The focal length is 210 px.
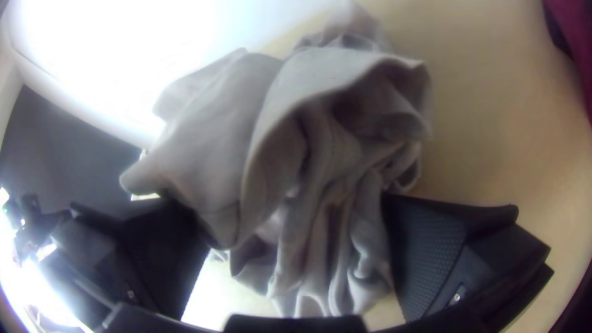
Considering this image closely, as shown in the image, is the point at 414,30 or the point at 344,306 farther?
the point at 414,30

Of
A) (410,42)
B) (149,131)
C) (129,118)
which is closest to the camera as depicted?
(410,42)

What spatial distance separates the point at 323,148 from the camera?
3.00 inches

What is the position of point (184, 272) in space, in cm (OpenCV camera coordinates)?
(-4.4, 5.2, 6.3)

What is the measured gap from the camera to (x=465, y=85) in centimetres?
10.8

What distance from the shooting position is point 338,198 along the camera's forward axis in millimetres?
83

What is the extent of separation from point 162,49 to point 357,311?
2.035ft

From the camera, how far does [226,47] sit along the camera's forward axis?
0.441 meters

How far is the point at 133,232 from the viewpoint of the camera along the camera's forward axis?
0.042 metres

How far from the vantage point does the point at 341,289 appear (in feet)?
0.259

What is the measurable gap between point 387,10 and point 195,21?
386mm

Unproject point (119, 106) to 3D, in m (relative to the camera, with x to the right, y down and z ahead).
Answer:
(-0.862, -0.168, 0.757)

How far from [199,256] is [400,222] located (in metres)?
0.084

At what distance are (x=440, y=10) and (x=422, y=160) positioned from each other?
148 millimetres

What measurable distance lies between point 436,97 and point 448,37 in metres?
0.061

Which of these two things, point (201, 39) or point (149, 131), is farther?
point (149, 131)

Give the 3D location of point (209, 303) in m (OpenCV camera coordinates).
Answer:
(-0.104, 0.194, 0.182)

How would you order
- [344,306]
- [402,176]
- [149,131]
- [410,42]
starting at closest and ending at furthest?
[344,306]
[402,176]
[410,42]
[149,131]

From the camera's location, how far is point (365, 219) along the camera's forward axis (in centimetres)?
8.0

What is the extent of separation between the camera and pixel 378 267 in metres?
0.075

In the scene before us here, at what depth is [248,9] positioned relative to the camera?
1.139ft

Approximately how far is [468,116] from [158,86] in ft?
2.570
